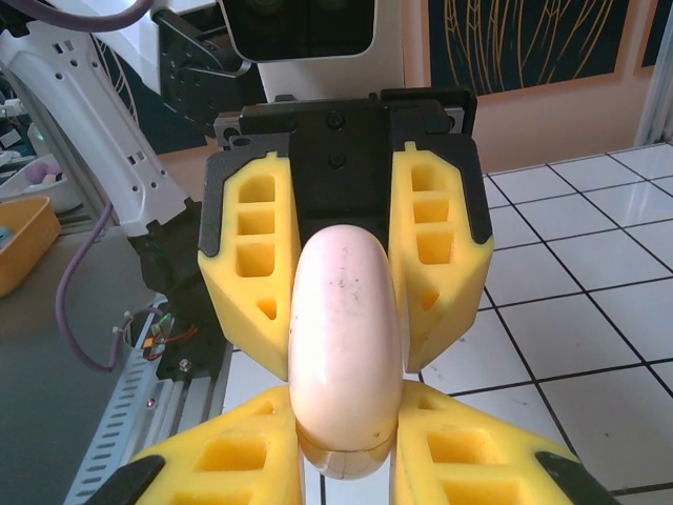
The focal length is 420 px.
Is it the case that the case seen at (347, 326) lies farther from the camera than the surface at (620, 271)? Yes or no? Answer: No.
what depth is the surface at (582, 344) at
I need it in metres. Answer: It's 0.400 m away.
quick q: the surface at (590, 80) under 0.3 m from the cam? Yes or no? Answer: No.
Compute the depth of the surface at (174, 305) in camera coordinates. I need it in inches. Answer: Maybe 18.6 in.
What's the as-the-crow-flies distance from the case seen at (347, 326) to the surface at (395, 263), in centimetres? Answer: approx 4.2 cm
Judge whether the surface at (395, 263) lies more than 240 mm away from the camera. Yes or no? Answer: No.
